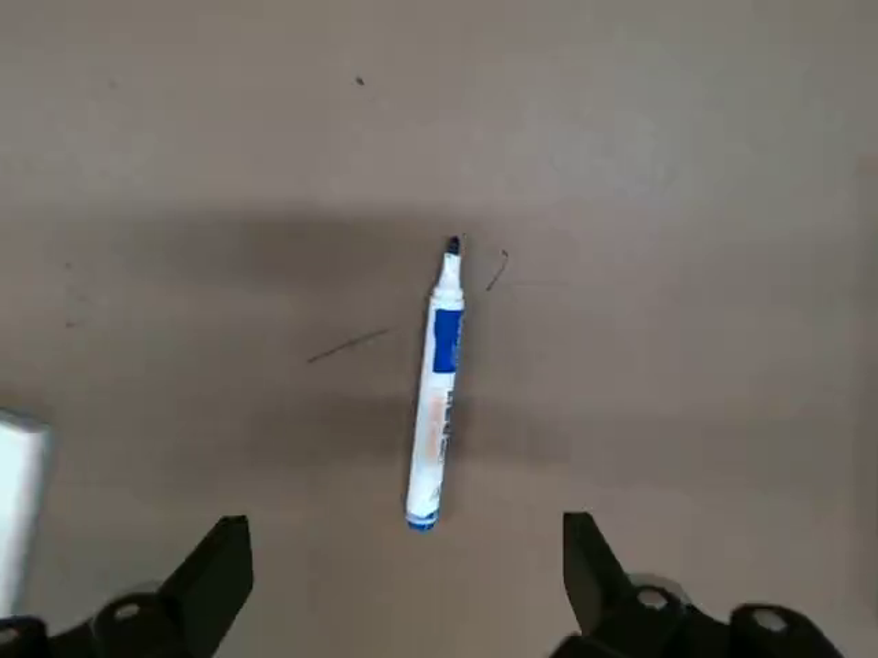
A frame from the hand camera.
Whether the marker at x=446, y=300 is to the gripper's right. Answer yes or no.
Yes
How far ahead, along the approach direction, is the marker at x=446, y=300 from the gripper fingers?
7.7 cm
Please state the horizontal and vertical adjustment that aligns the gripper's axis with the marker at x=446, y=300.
Right by 1.1 cm; up by 5.9 cm
